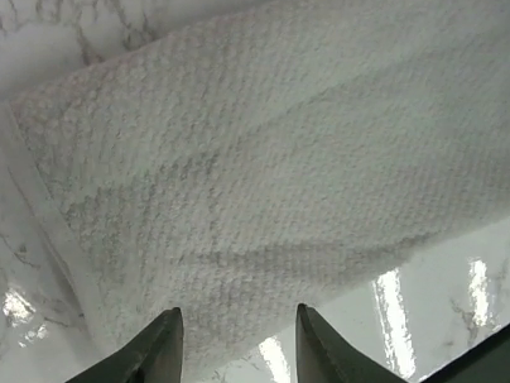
How far is it, along the gripper's heading, from the fingertips to the towel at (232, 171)?
In the gripper's forward direction, the gap from the tips to the towel measures 71 mm.

what's the side-to-side gap from the fingers to the towel
The side-to-side move that centers the gripper on the towel is 2 mm to the left.

